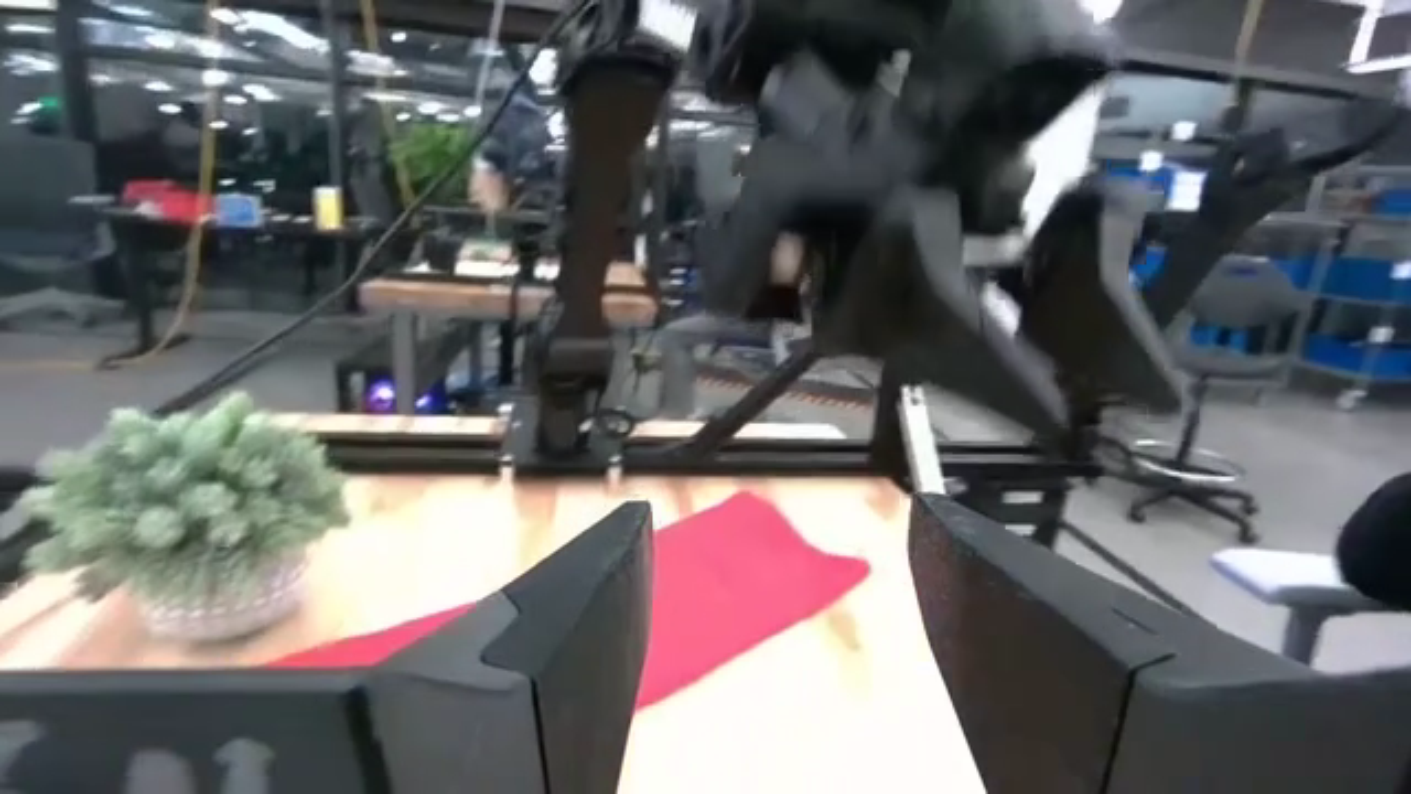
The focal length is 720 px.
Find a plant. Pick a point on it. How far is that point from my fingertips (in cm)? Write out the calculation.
Where the fingertips would meet: at (779, 528), depth ≈ 11.0 cm
Plant: at (192, 497), depth ≈ 38.8 cm
Ahead = object depth - fingertip depth = 38.8 - 11.0 = 27.8 cm
Right of the fingertips ≈ -29.6 cm
Down from the fingertips ≈ 3.2 cm
Straight-line distance = sqrt(ahead^2 + right^2 + down^2) = sqrt(27.8^2 + (-29.6)^2 + 3.2^2) = 40.7 cm
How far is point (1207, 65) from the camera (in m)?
4.653
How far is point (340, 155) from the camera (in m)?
3.895
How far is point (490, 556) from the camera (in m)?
0.571
